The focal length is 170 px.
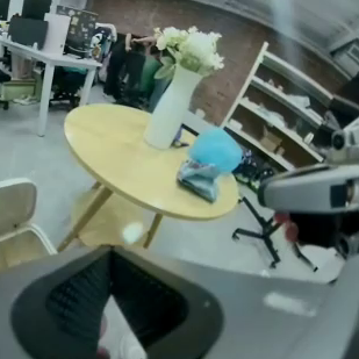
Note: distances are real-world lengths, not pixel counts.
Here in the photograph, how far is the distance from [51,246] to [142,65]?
107.24 inches

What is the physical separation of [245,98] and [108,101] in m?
2.448

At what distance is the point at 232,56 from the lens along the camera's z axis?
119.68 inches

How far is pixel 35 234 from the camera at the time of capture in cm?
41.1

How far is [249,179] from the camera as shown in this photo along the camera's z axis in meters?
2.867

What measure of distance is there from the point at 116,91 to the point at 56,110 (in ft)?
4.671

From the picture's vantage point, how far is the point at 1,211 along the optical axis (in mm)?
272

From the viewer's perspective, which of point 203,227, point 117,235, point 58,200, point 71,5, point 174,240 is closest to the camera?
point 117,235

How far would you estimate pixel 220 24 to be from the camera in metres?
2.843

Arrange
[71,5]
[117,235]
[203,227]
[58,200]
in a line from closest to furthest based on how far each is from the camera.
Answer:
[117,235] < [58,200] < [203,227] < [71,5]

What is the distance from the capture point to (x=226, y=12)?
2717 millimetres

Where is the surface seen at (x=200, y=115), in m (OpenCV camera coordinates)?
(0.472, -1.280, 3.593)

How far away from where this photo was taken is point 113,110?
24.08 inches

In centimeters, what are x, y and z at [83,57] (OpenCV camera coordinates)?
(-81.4, -115.7, 121.9)

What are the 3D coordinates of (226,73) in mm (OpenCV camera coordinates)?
(1016, -1960, 3193)

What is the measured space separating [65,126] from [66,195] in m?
0.821

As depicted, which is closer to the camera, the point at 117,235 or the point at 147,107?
the point at 117,235

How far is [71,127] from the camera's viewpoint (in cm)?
37.6

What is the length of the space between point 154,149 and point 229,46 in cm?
362.7

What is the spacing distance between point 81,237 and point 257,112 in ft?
9.908

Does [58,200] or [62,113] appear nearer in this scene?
[58,200]

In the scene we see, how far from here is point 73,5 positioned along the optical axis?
107.35 inches
